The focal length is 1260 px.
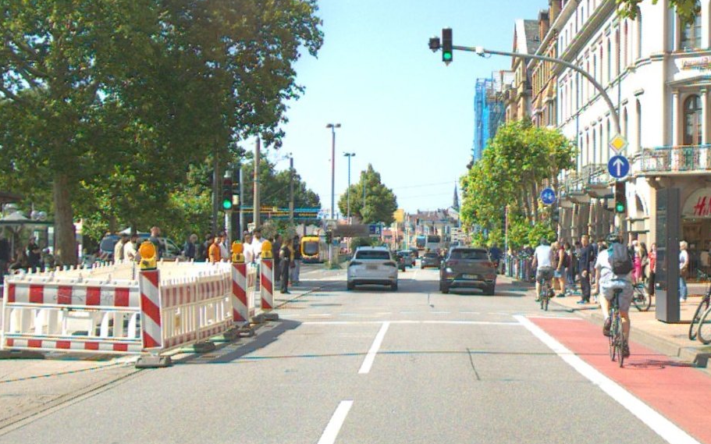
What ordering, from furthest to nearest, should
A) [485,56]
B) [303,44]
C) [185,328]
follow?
1. [303,44]
2. [485,56]
3. [185,328]

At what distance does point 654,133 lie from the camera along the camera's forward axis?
172 feet

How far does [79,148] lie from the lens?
1818 inches

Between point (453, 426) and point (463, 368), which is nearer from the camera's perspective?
point (453, 426)

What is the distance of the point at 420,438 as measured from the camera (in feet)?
32.6

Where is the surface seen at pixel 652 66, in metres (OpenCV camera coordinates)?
(12.54, -6.27, 52.58)

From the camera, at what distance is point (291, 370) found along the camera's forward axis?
1608cm

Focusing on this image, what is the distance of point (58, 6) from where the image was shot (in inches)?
1654

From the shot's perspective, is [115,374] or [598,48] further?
[598,48]

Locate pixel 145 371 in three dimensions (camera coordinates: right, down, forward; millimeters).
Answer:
(-2810, 1912, 17207)

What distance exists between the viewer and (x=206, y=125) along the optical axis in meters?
45.6

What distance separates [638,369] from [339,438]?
7086 millimetres

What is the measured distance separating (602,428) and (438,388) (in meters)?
3.14

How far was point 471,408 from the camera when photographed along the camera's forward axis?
1174 cm

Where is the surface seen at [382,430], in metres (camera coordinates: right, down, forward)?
(0.22, 1.66, 10.52)

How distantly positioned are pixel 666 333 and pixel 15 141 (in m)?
36.0

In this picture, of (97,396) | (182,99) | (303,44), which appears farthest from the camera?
(303,44)

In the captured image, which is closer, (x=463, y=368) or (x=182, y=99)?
(x=463, y=368)

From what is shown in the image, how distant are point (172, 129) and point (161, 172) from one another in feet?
5.87

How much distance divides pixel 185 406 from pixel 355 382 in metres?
2.40

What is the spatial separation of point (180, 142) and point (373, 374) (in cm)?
3350

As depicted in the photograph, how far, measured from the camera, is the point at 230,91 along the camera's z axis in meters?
47.6

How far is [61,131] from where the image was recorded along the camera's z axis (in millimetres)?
47002
